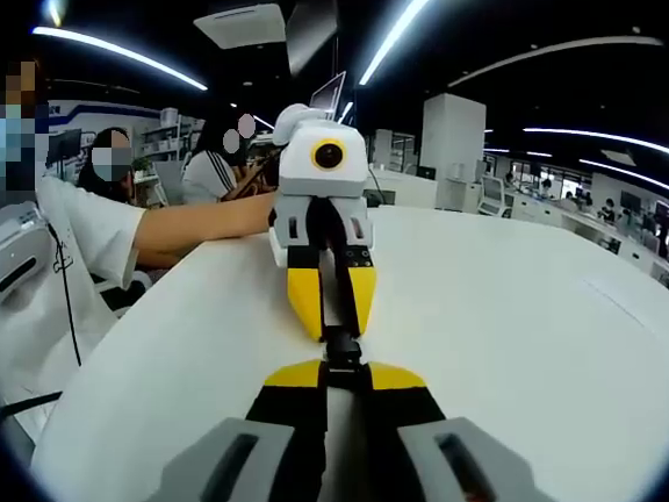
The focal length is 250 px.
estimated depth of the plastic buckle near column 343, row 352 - 130 millimeters
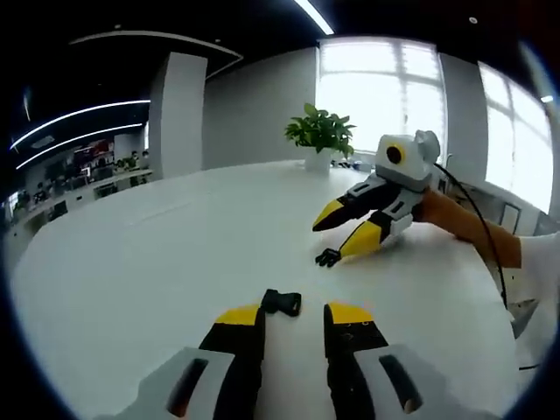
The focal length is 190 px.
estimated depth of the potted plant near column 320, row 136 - 836 millimeters
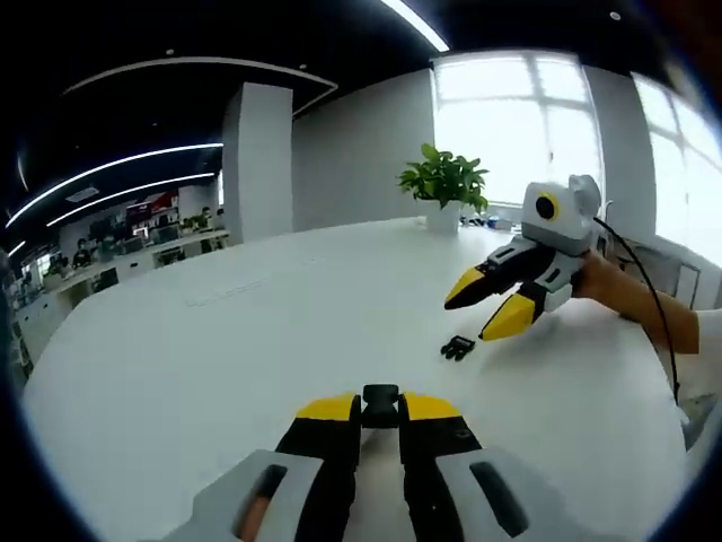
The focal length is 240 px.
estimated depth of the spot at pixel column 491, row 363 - 162 millimeters
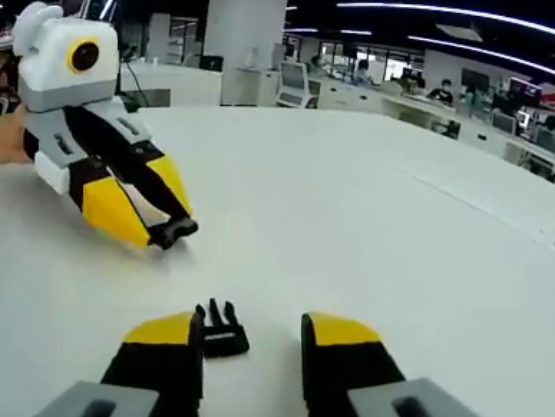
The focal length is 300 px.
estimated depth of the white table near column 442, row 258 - 210 millimeters
